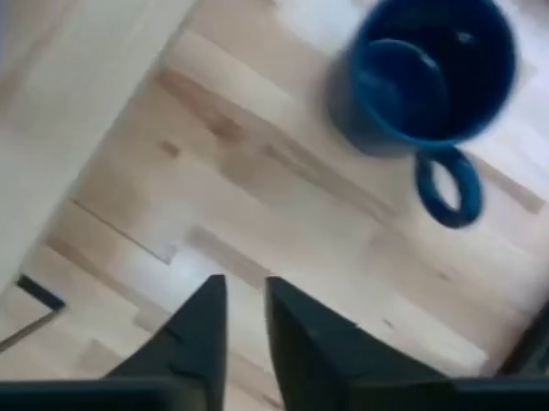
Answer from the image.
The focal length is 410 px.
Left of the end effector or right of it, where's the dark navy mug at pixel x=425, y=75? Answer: right
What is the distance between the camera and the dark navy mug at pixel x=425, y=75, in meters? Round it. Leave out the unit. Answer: 0.33
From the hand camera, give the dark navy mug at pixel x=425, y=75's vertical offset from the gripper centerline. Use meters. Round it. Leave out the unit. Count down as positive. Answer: -0.05
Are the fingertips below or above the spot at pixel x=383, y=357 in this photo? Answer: above
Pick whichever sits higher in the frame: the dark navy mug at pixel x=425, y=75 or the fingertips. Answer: the dark navy mug at pixel x=425, y=75
